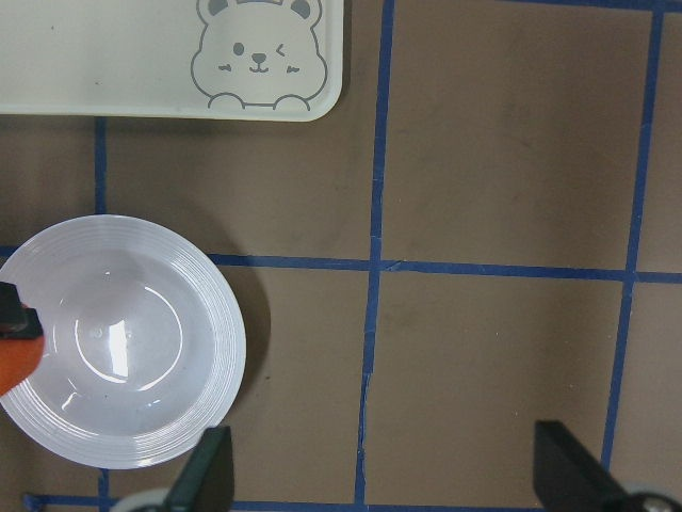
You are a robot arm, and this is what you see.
Measured sideways from the fingers, the position of the round white plate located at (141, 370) is 0.199 metres to the left.
Seen from the camera, the round white plate lies at a depth of 0.453 metres.
